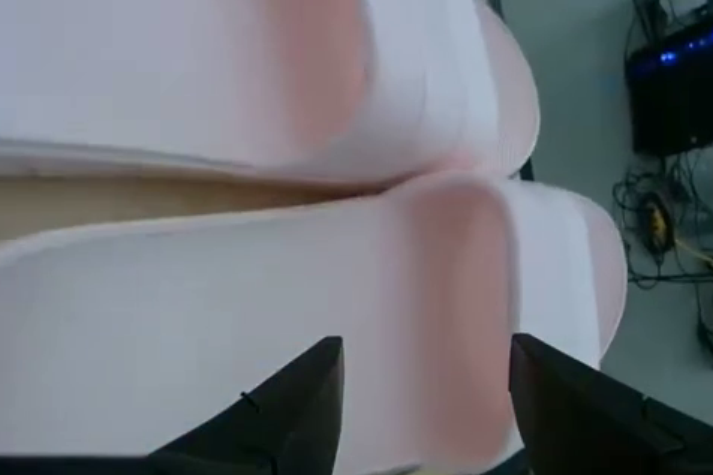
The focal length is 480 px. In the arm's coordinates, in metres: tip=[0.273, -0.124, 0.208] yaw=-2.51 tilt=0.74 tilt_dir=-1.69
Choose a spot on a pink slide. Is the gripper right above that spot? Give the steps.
Pink slide: at (44, 346)
Going straight down, the gripper lands at: (346, 352)
Offset right in the picture ≈ -0.074 m
Offset up in the picture ≈ 0.001 m
Picture right, in the arm's axes = (cos(yaw), sin(yaw)) = (cos(-2.51), sin(-2.51)) = (-0.807, -0.590)
Picture up, in the arm's axes = (-sin(yaw), cos(yaw)) = (0.590, -0.807)
Move = offset right × picture right + offset up × picture up = -0.074 × (-0.807, -0.590) + 0.001 × (0.590, -0.807) = (0.060, 0.043) m
Goal = tip + move = (0.273, -0.124) + (0.060, 0.043) = (0.333, -0.081) m
Length of the move = √(0.060² + 0.043²) = 0.074 m
Lined up (within 0.02 m)? 0.074 ≥ 0.02, so no
